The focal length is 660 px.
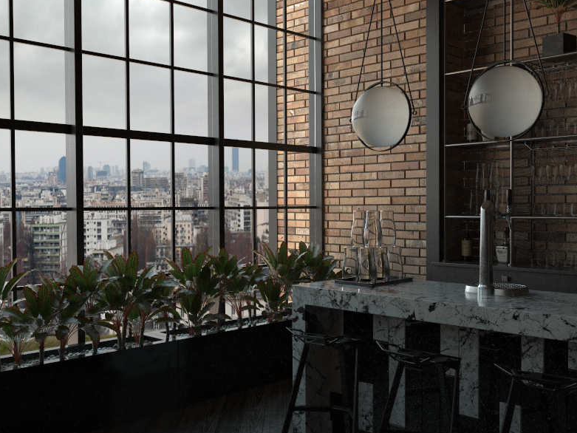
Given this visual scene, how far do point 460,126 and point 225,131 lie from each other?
1.97 metres

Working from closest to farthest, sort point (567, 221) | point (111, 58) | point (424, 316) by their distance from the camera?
point (424, 316) < point (111, 58) < point (567, 221)

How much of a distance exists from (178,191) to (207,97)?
0.81 m

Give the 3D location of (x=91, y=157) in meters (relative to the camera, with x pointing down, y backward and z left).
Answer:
(-0.41, -4.54, 1.36)

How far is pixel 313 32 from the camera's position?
6.13 m

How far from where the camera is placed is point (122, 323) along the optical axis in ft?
15.5

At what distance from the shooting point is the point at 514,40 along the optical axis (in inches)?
206

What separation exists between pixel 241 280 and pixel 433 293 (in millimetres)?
1862

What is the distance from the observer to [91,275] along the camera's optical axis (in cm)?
397

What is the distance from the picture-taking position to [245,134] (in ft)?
18.2

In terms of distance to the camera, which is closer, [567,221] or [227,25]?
[567,221]

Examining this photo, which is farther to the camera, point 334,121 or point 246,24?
point 334,121

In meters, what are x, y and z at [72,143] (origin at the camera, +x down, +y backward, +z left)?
(-0.49, -4.39, 1.45)

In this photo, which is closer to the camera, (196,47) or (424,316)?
(424,316)

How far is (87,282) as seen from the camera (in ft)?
12.9

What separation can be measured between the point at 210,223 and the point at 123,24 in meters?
1.65

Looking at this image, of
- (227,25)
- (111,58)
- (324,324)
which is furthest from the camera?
(227,25)

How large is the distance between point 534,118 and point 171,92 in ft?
9.31

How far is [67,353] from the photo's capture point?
13.6 feet

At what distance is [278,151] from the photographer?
5.83 metres

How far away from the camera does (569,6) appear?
4.91 meters

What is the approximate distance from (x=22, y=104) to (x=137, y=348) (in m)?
1.72

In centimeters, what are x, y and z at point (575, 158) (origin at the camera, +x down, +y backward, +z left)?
(-42, -477, -208)
